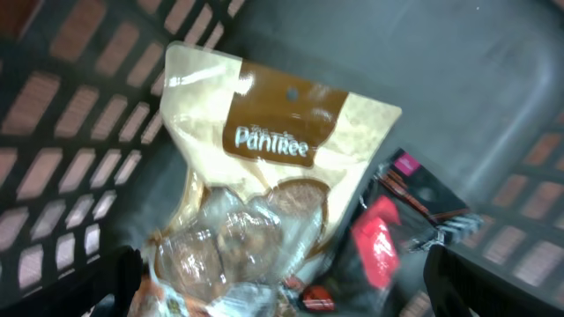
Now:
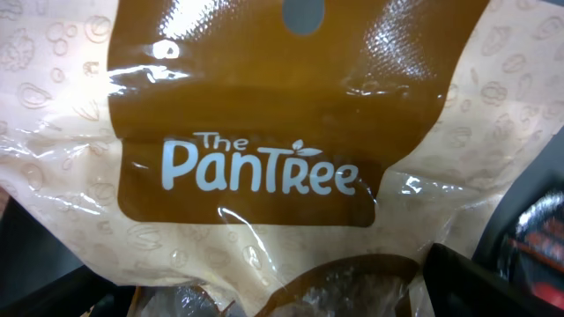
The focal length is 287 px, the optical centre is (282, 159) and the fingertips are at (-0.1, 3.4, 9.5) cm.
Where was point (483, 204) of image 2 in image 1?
[357, 165]
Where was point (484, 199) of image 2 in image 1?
[358, 162]
